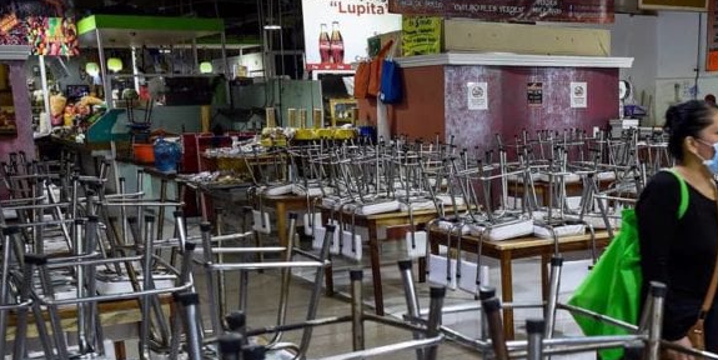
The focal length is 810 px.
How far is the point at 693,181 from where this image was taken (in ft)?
7.64

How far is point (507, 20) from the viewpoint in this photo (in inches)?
259

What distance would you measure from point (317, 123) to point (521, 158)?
4.48 metres

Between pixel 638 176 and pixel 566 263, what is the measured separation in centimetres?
83

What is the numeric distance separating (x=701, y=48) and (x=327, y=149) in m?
8.55

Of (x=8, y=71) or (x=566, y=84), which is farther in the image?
(x=566, y=84)

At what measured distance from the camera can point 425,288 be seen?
6.25 meters

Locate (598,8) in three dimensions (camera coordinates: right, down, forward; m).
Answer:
(2.07, -1.49, 6.86)

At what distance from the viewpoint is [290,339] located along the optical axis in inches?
164

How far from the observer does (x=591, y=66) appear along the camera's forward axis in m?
9.04

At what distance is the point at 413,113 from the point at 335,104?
11.3 feet

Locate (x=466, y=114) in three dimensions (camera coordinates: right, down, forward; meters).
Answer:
(1.11, -0.67, 8.29)

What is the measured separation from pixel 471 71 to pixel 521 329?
3912mm

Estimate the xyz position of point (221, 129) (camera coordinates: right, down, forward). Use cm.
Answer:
(-200, -75, 1266)

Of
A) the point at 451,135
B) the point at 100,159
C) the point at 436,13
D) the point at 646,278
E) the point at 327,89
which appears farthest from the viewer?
the point at 327,89

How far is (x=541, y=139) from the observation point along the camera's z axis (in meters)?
8.17

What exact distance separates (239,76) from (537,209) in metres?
11.1

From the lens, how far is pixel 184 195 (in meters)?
9.32

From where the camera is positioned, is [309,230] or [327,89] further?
[327,89]

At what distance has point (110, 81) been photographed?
15247 mm

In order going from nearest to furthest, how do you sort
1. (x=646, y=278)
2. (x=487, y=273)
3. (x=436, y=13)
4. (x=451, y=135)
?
(x=646, y=278) → (x=487, y=273) → (x=436, y=13) → (x=451, y=135)

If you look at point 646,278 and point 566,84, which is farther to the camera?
point 566,84

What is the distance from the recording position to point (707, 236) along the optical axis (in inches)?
90.4
